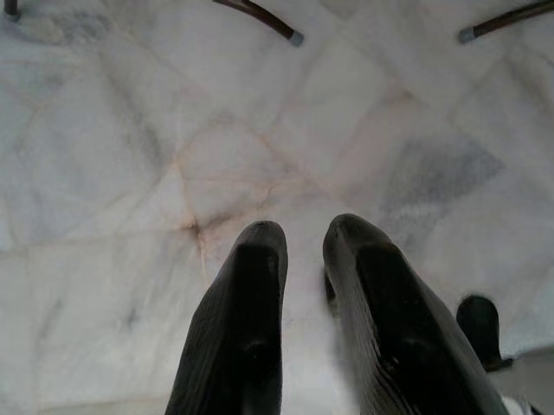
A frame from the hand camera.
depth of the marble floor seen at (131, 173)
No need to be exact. 69 cm.
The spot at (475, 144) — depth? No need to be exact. 64 cm.
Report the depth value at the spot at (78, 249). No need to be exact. 68 cm.
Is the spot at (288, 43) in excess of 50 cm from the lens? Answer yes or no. Yes.
